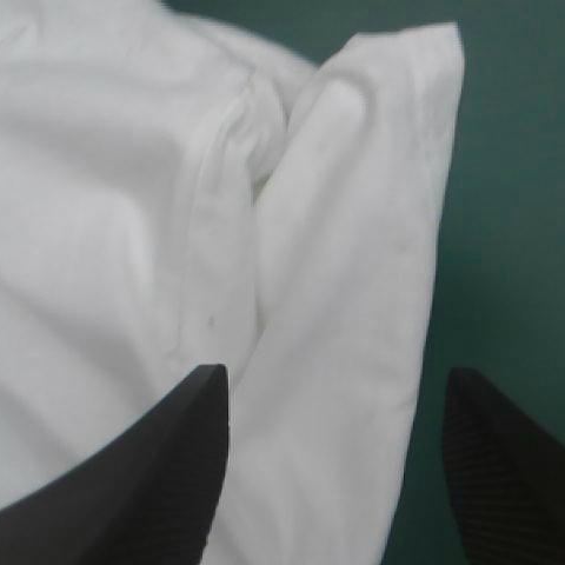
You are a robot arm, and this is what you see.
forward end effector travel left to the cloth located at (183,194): 103 millimeters
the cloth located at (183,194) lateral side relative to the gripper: left
